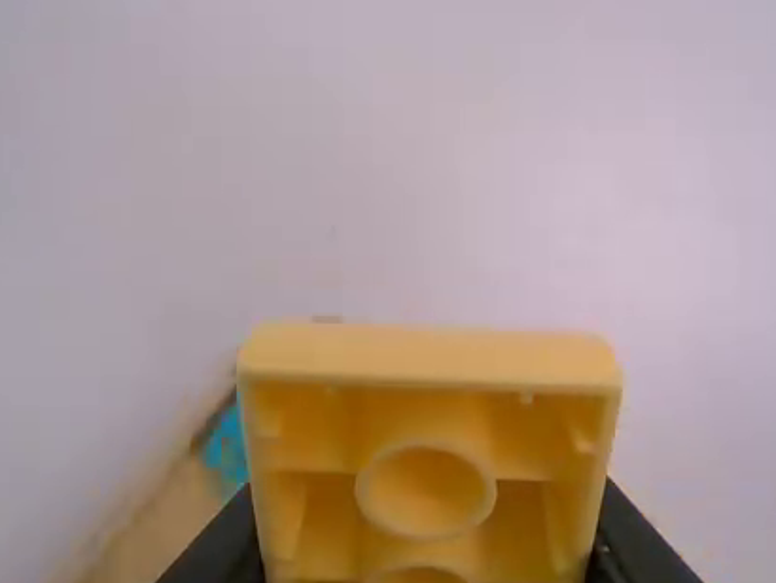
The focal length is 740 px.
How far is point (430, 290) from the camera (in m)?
0.28
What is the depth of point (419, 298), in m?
0.28
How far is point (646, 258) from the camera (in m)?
0.29
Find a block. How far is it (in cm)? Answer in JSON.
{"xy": [426, 462], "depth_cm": 6.6}
